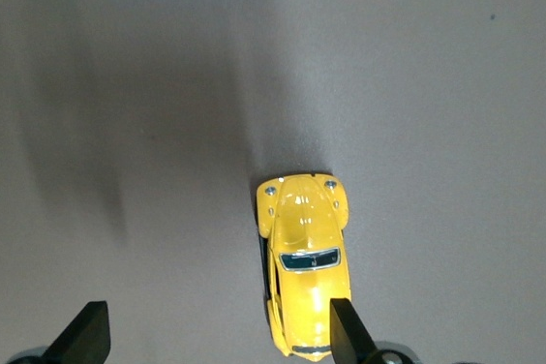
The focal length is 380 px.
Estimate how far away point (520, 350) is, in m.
0.220
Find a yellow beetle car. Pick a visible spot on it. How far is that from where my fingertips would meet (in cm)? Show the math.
Where the fingertips would meet: pixel (220, 304), depth ≈ 16.4 cm
Yellow beetle car: pixel (302, 209), depth ≈ 17.7 cm
Forward = object depth − fingertip depth = 17.7 − 16.4 = 1.3 cm
Right of the fingertips ≈ 3.8 cm
Down from the fingertips ≈ -4.0 cm
Distance = √(forward² + right² + down²) = √(1.3² + 3.8² + (-4.0)²) = 5.7 cm
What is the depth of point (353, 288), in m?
0.211
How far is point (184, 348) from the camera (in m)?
0.216
